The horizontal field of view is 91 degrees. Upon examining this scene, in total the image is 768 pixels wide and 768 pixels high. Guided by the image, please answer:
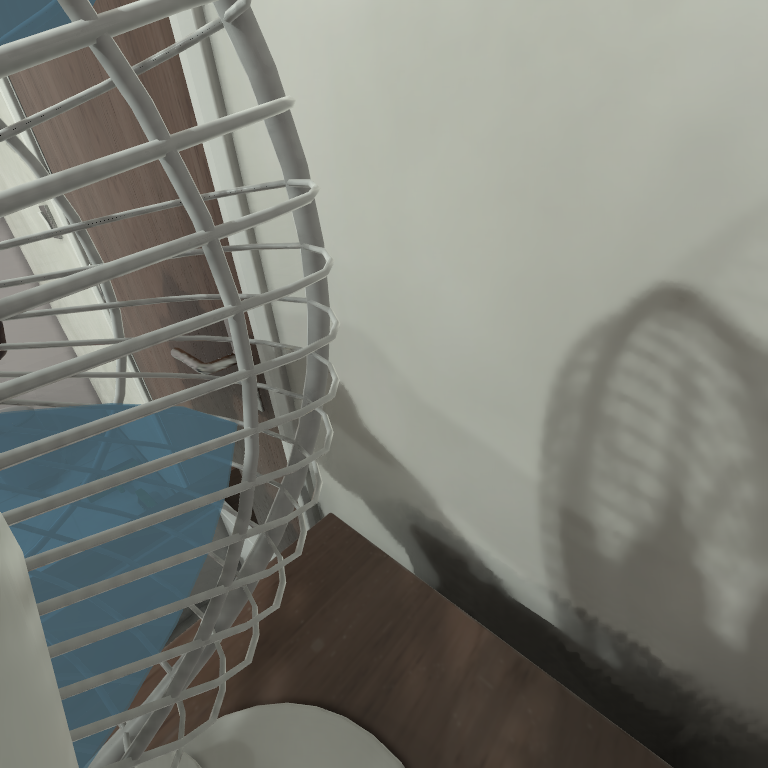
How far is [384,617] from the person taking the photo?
0.273 metres

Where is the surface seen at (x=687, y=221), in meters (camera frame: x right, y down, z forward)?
(0.128, -0.069, 0.158)

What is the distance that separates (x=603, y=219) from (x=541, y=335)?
6.7 cm

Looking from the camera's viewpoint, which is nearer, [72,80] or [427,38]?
[427,38]

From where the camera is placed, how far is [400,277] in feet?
0.906

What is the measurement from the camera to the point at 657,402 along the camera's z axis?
0.637 ft

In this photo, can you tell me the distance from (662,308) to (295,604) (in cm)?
30.7

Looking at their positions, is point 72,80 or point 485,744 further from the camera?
point 72,80

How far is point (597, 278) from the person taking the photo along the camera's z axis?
189 mm

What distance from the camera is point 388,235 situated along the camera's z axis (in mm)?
268

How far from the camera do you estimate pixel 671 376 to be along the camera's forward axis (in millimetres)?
185

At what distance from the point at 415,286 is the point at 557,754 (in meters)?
0.289

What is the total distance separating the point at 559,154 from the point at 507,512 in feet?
0.811

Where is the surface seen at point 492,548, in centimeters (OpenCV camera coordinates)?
(9.7, 14.7, 33.3)

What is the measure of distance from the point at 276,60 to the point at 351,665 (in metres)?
0.427

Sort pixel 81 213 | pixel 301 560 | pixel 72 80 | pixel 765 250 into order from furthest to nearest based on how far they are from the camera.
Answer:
pixel 81 213, pixel 72 80, pixel 301 560, pixel 765 250

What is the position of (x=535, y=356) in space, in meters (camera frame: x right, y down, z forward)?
(0.093, -0.017, 0.229)

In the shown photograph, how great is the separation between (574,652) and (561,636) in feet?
0.051

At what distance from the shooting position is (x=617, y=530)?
0.241 metres

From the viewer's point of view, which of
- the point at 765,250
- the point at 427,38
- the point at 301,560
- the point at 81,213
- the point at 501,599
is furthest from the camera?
the point at 81,213

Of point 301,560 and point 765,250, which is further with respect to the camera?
point 301,560

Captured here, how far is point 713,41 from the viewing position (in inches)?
5.26

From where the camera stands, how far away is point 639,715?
0.968 ft
